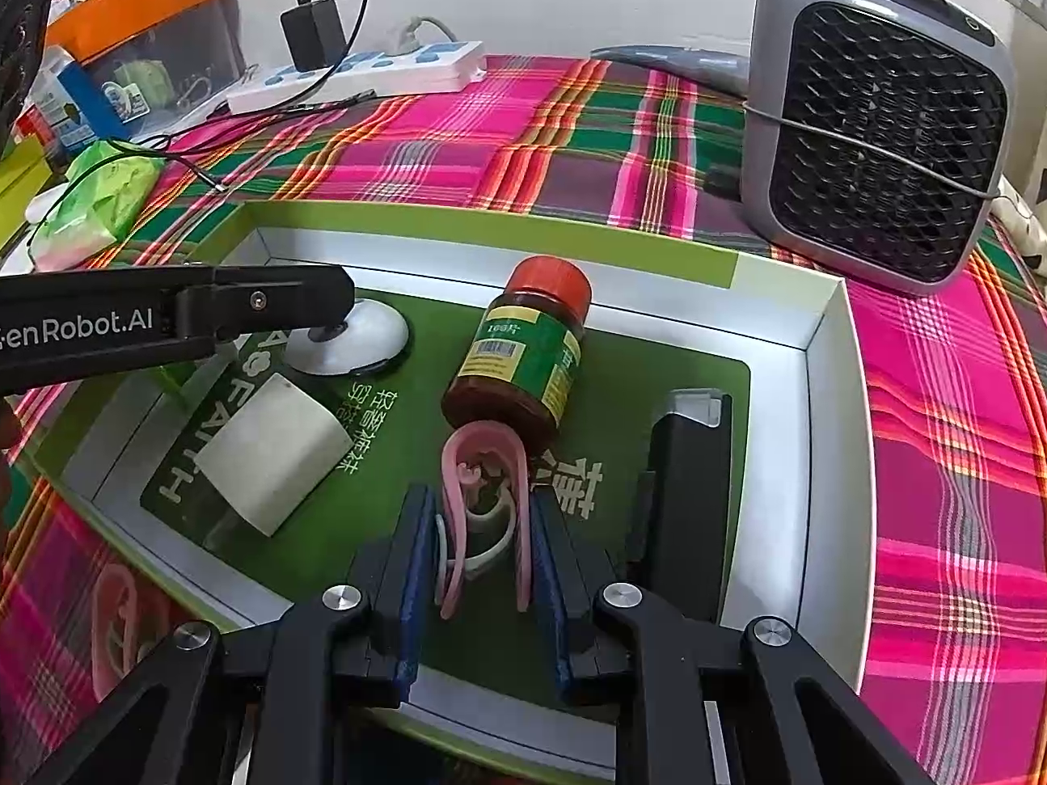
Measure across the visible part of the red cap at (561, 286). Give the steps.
Real size ≈ 2.5 cm
Opposite edges: (516, 266), (590, 299)
Size in the image = √((590 − 516)² + (299 − 266)²) = 81 px
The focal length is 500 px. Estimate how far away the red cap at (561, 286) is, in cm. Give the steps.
Distance from the camera = focal length × real size ÷ size in the image = 500 × 2.5 ÷ 81 = 15.4 cm
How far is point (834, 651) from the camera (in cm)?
7.3
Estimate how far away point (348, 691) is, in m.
0.064
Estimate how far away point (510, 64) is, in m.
0.374
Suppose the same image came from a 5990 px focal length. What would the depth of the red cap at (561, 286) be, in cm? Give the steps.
Distance from the camera = focal length × real size ÷ size in the image = 5990 × 2.5 ÷ 81 = 184.9 cm
